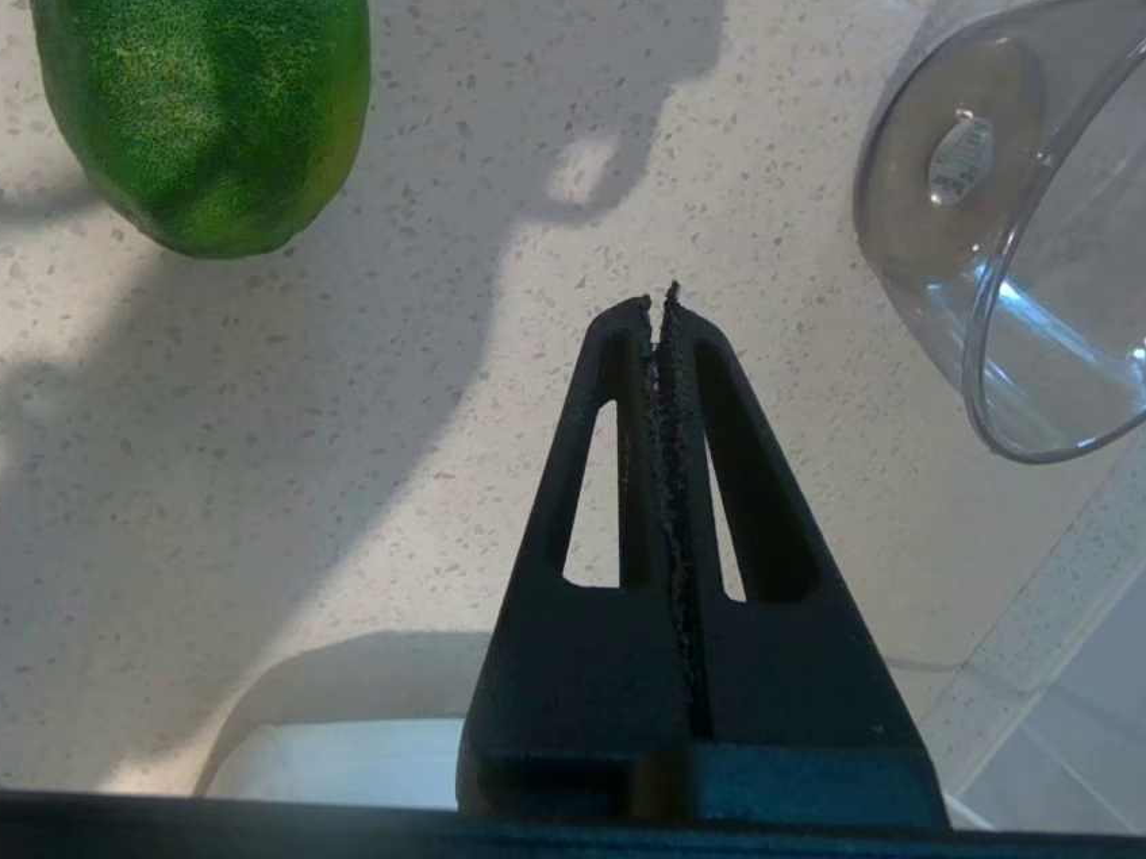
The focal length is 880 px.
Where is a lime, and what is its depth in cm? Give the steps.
Pixel: (202, 64)
Opposite edges: (41, 72), (369, 72)
Size in pixels = 369 - 41 = 328 px
True size ≈ 5.8 cm
Depth = focal length · true size / size in pixels = 880 · 5.8 / 328 = 15.6 cm
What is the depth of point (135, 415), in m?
0.230
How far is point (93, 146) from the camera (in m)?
0.158
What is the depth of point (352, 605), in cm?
29.8
